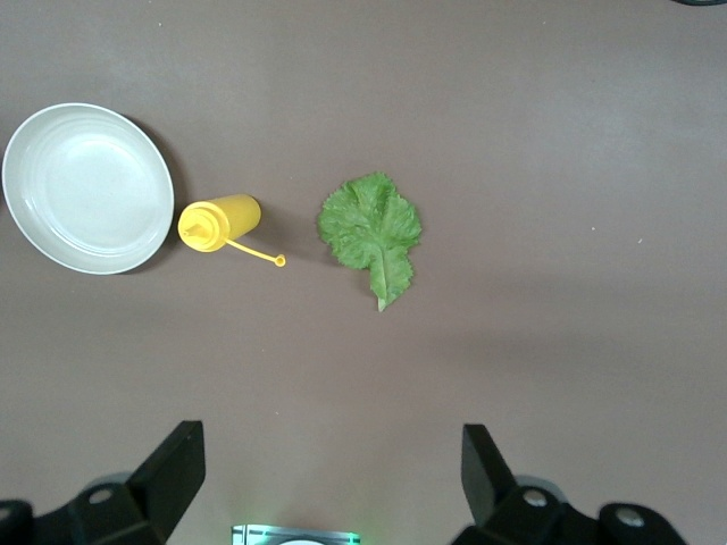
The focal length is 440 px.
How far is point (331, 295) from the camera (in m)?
0.57
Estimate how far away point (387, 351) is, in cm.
59.0
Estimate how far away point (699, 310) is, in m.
0.58
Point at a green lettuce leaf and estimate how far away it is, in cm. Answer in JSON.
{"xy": [369, 226], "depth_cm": 53.1}
